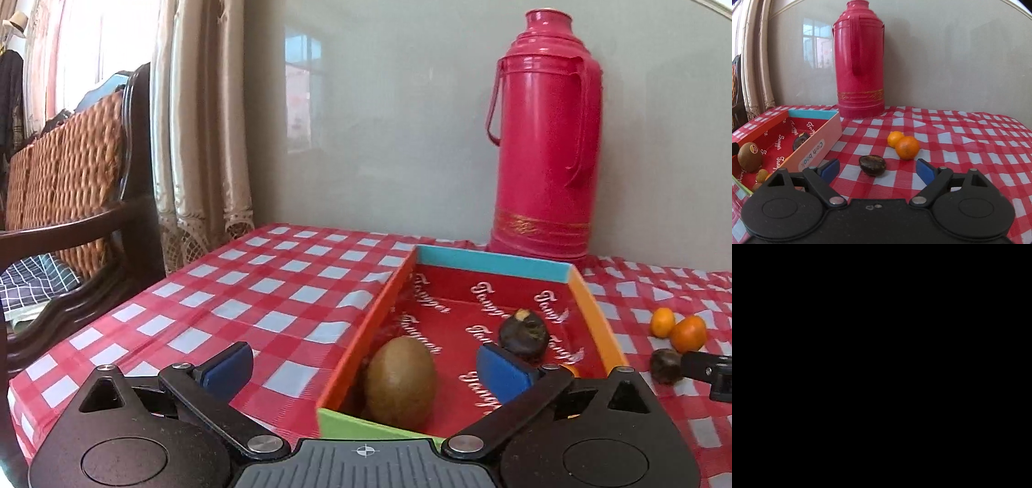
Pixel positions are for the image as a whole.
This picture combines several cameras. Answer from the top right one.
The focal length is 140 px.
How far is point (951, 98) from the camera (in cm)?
44.9
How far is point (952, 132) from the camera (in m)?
0.309
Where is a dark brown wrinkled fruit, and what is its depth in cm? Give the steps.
Pixel: (872, 165)
Edge pixels: (859, 165), (886, 165)
Span in pixels = 886 - 859 = 27 px
Physical span ≈ 3.7 cm
Distance = focal length * physical span / span in pixels = 140 * 3.7 / 27 = 19.2 cm
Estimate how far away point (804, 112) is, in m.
0.313
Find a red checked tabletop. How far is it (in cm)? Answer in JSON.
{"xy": [966, 150], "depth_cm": 24.0}
